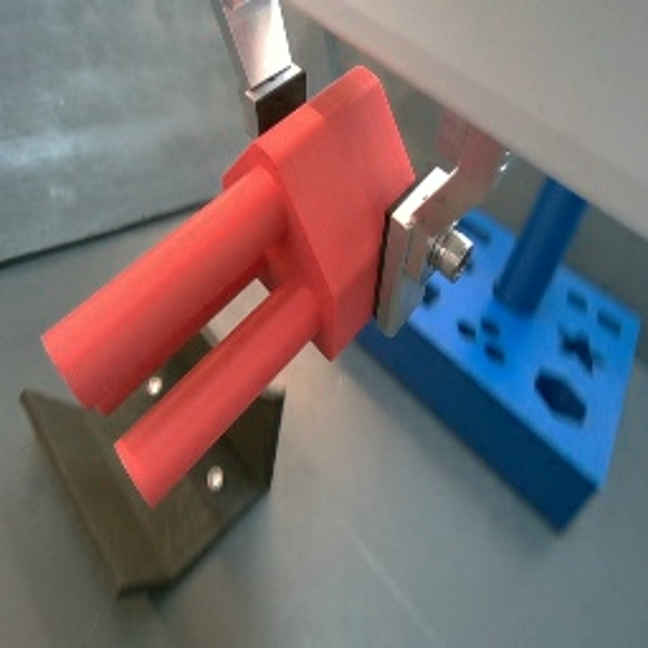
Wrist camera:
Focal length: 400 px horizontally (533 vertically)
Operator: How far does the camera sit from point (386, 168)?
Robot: Around 12.2 centimetres.
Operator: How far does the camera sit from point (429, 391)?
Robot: Around 34.0 centimetres.
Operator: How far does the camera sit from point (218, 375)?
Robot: Around 11.1 centimetres.
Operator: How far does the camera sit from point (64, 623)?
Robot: Around 20.4 centimetres.
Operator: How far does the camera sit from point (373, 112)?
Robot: Around 12.0 centimetres.
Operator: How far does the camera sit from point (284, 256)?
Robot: Around 12.4 centimetres.
